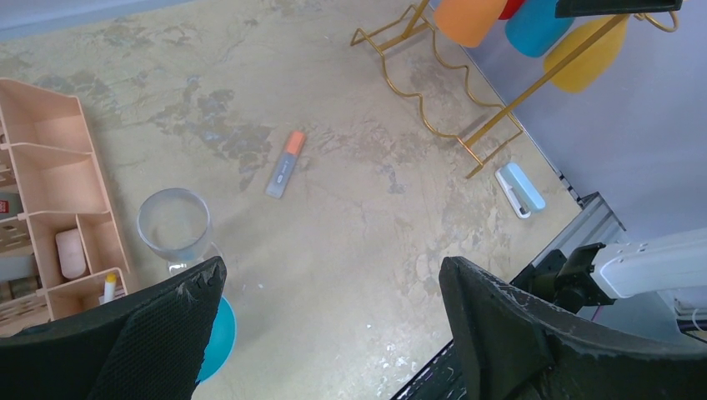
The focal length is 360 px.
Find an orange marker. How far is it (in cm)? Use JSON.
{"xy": [295, 142], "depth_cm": 56.1}
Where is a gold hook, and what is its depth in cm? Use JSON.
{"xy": [666, 28], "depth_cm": 42.0}
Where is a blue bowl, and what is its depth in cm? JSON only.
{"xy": [222, 341], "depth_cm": 31.5}
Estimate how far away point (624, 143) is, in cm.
67.6
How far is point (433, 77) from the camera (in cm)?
72.9
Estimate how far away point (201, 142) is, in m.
0.528
